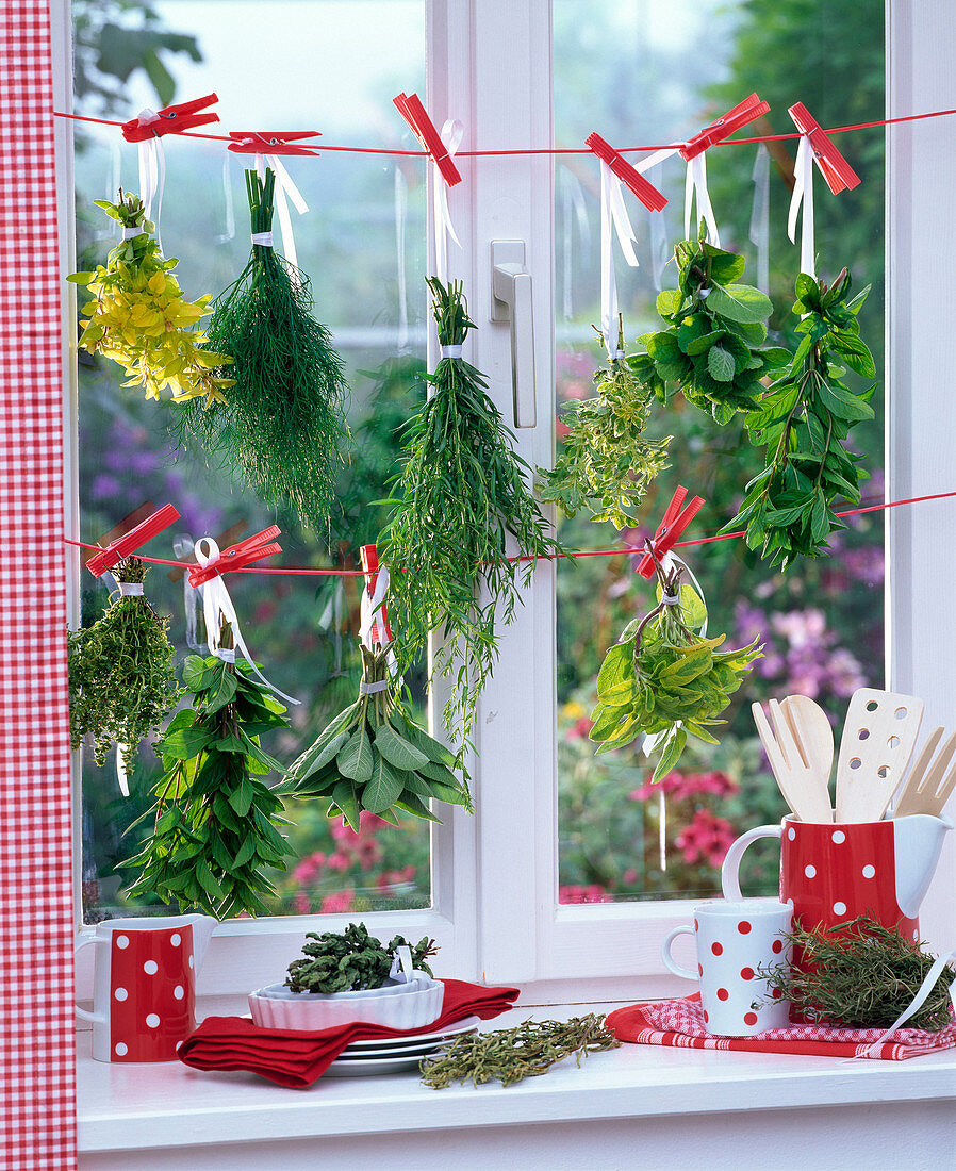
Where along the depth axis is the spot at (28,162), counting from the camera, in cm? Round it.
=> Somewhere near 140cm.
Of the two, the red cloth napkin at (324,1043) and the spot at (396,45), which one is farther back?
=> The spot at (396,45) is deeper.
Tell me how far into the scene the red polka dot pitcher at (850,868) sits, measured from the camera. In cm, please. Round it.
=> Estimated at 152cm.
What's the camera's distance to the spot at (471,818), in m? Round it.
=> Somewhere near 1.66m.
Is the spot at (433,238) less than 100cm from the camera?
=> Nope
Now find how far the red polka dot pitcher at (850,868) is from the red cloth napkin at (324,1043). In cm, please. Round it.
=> It's about 42cm.
